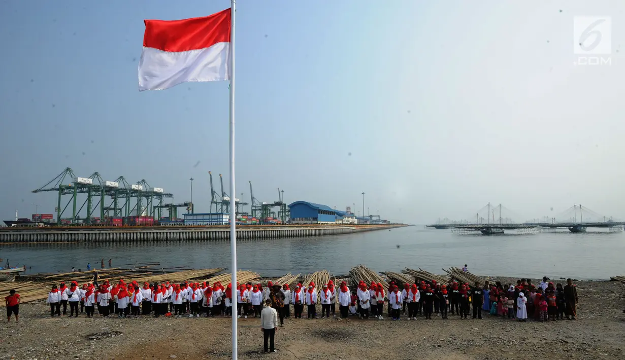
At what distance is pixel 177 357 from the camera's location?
9.05 metres

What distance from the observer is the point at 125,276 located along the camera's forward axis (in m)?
26.8

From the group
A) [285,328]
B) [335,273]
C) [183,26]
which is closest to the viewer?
[183,26]

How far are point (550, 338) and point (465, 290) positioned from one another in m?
3.79

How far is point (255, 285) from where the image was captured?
14.2m

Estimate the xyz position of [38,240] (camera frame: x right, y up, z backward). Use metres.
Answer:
(-53.79, -11.90, -70.50)

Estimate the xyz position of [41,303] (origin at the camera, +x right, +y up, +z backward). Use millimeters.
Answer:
(-13204, -6057, -17531)

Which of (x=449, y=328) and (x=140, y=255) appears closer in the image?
(x=449, y=328)

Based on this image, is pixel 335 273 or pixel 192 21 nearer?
pixel 192 21

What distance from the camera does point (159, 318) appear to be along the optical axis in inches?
535

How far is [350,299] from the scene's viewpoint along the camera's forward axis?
14.2m

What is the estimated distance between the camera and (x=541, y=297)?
43.7 ft

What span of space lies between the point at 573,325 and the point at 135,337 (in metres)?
14.4

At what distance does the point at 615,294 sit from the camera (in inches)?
778

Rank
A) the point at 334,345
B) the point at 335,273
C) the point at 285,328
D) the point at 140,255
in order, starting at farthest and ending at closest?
the point at 140,255 → the point at 335,273 → the point at 285,328 → the point at 334,345

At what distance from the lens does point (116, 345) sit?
9.95 m

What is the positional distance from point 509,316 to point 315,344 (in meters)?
8.40

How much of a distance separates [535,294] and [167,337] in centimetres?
1304

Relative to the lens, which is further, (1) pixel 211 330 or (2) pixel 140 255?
(2) pixel 140 255

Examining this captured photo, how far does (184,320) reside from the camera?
1319 cm

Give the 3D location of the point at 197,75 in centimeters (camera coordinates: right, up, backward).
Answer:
(-233, 211, -727)

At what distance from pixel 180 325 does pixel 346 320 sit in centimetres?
599

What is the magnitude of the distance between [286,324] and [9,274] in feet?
83.4
